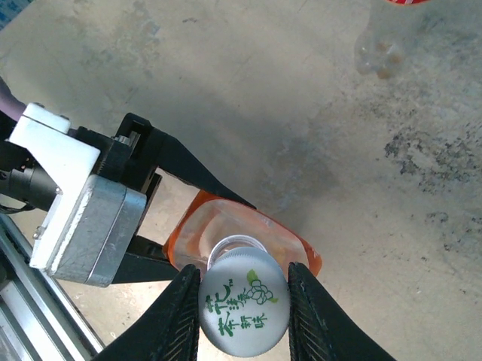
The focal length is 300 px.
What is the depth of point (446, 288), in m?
0.292
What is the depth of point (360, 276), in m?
0.307
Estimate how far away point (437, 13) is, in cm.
37.0
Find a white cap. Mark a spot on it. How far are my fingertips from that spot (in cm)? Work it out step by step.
Where the fingertips would meet: at (245, 279), depth ≈ 9.6 cm
White cap: at (242, 300), depth ≈ 8.8 cm
Ahead = object depth - fingertip depth = 8.8 - 9.6 = -0.8 cm
Right of the fingertips ≈ -0.1 cm
Down from the fingertips ≈ 0.4 cm
Straight-line distance = sqrt(ahead^2 + right^2 + down^2) = sqrt((-0.8)^2 + (-0.1)^2 + 0.4^2) = 0.9 cm
